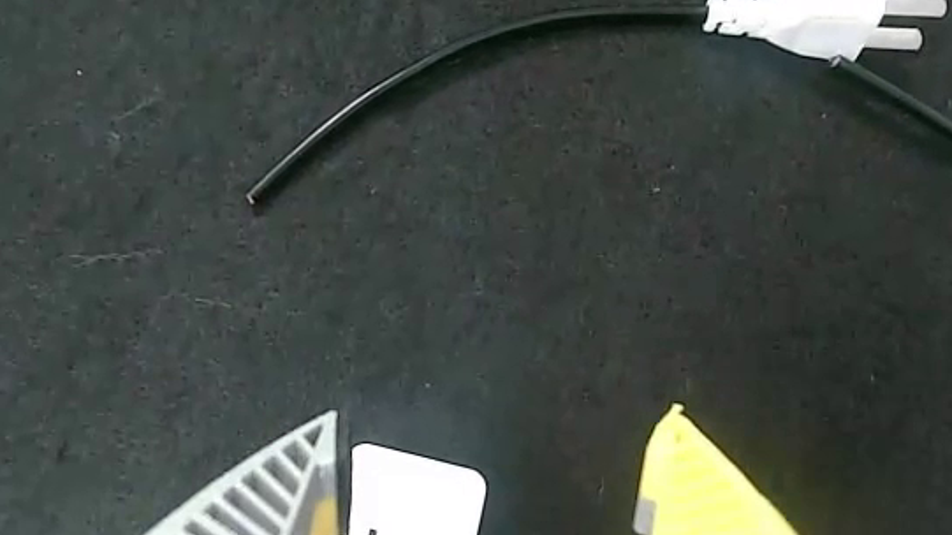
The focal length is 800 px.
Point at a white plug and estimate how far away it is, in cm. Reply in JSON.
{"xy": [826, 20], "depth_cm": 19.4}
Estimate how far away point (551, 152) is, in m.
0.196
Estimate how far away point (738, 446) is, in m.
0.186
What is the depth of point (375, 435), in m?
0.181
